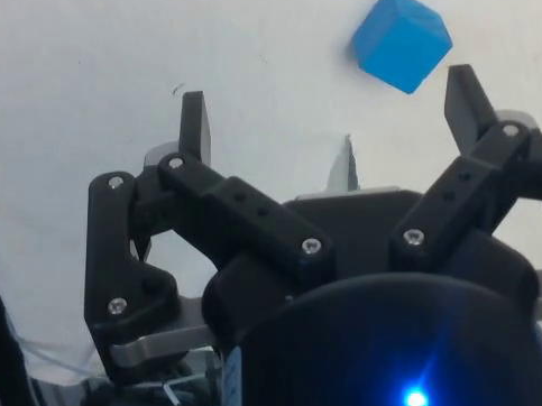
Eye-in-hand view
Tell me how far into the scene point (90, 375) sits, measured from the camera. 81.4 centimetres
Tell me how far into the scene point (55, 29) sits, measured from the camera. 54.3 centimetres
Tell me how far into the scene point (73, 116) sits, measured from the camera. 59.6 centimetres
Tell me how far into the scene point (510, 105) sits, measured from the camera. 59.3 centimetres
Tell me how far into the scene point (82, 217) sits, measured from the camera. 67.3 centimetres
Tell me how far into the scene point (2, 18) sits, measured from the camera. 53.6 centimetres
